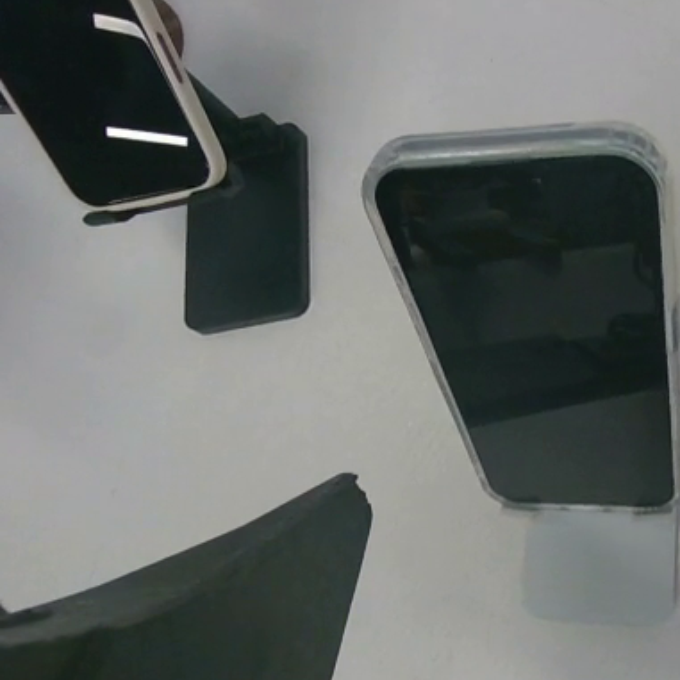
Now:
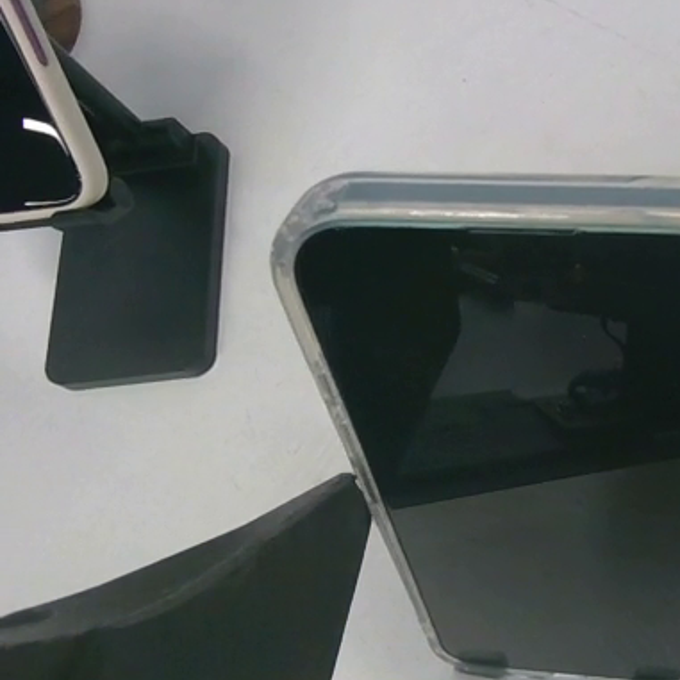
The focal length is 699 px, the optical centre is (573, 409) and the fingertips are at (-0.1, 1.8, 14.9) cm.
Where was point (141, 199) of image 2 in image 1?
[248, 178]
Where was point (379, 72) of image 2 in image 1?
[423, 58]
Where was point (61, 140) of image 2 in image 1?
[194, 137]
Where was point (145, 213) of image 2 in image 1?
[250, 190]
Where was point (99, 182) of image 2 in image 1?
[220, 168]
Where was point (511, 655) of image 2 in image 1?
[543, 496]
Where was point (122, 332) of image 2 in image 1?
[238, 286]
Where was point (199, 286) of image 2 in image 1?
[293, 245]
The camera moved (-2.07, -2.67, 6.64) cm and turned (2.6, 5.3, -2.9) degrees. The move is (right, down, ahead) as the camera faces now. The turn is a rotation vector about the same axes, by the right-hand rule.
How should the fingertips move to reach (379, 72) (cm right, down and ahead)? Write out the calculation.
Match in image 1: (423, 58)
Lens distortion: small
With the camera's turn undone = (423, 58) rotated by (-2.6, -5.3, 2.9) degrees = (375, 81)
Disparity in y = 81 - 72 = 9 px, too small to triangulate
Depth ≈ 32.2 cm
Right of the camera ≈ -9.0 cm
Down from the camera ≈ -15.7 cm
Offset = (right, down, depth) - fingertips = (-9.0, -15.7, 32.2) - (-0.1, 1.8, 14.9) = (-8.9, -17.5, 17.3) cm
Between the fingers? no
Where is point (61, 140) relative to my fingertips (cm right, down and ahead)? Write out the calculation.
Match in image 1: (194, 137)
Lens distortion: small
With the camera's turn undone = (194, 137) rotated by (-2.6, -5.3, 2.9) degrees = (128, 138)
Disparity in x = 128 - 61 = 67 px
Pixels from centre = 128 - 573 = -445 px
Depth = (focal length * move right - pixels from centre * move ahead) / disparity = (699 * (-2.07) - (-445) * 6.64) / 67 = (-1446.93 - (-2954.8)) / 67 = 1507.87 / 67 = 22.5 cm
Right of the camera ≈ -16.7 cm
Down from the camera ≈ -8.7 cm
Offset = (right, down, depth) - fingertips = (-16.7, -8.7, 22.5) - (-0.1, 1.8, 14.9) = (-16.6, -10.5, 7.6) cm
Between the fingers? no
